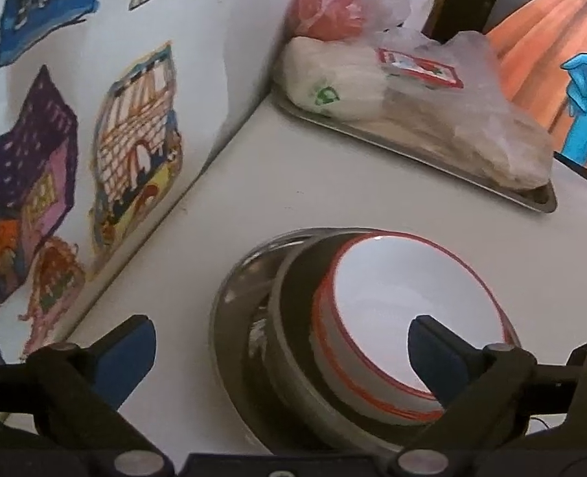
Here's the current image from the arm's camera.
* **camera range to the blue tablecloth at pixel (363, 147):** Not in the image
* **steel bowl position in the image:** (287, 344)
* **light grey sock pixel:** Can't see any light grey sock
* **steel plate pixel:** (235, 331)
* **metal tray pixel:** (533, 201)
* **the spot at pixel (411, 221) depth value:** 0.369 m
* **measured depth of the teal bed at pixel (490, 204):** Not in this picture
